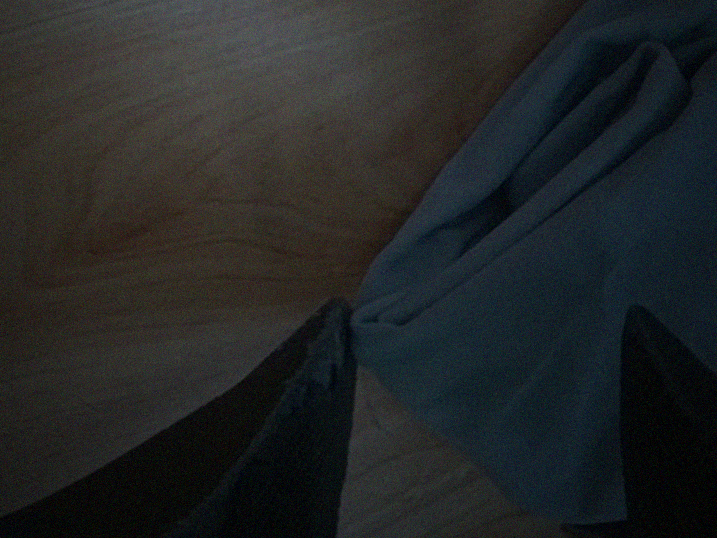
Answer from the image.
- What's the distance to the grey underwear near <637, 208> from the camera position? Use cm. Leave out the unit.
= 15
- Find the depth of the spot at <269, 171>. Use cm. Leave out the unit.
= 14
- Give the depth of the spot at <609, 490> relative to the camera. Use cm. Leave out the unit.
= 18
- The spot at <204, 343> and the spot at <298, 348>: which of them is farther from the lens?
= spot at <204, 343>
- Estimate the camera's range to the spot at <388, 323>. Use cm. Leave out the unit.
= 15
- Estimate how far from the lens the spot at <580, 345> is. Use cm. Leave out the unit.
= 15
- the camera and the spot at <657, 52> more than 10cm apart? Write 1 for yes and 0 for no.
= 1
